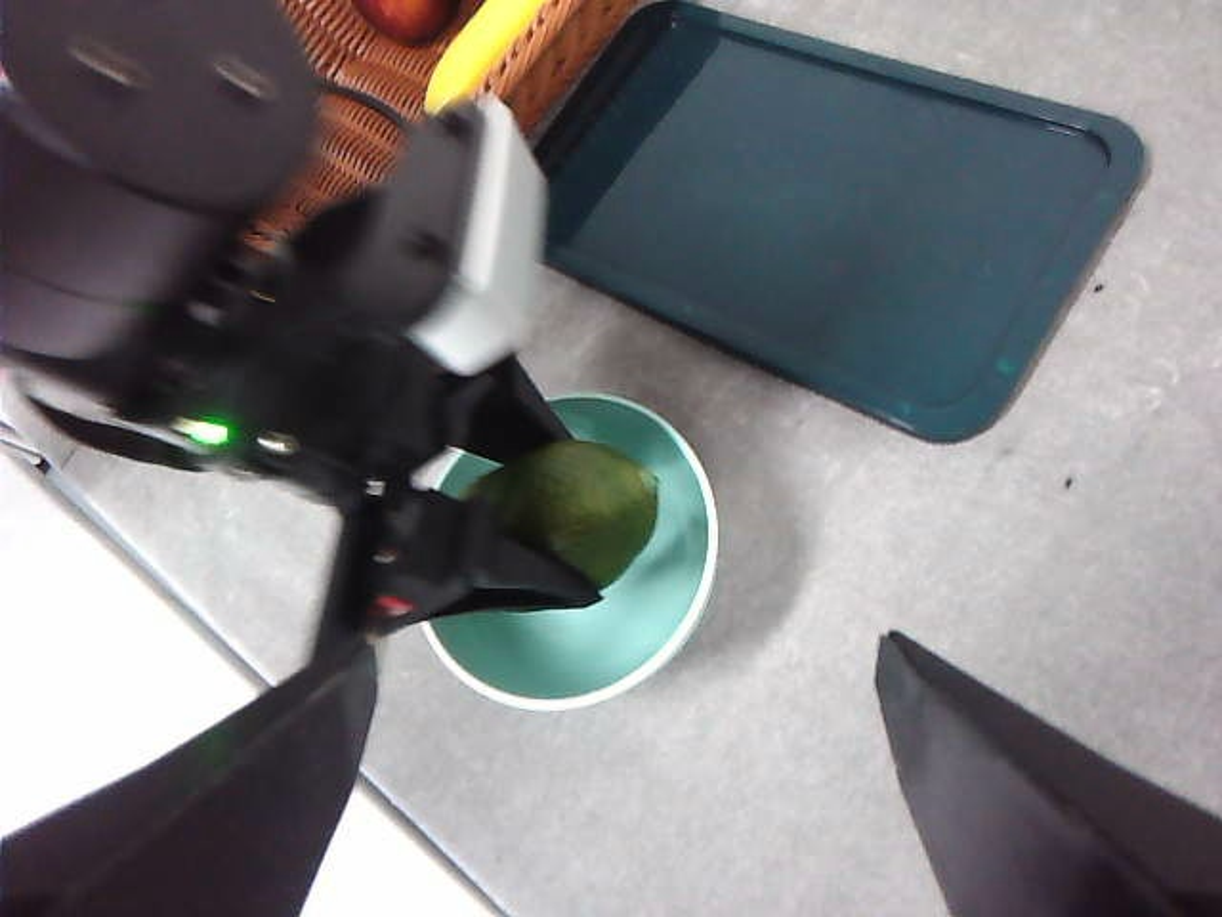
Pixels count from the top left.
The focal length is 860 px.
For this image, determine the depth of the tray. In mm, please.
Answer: 394 mm
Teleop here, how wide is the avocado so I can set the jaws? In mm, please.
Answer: 53 mm
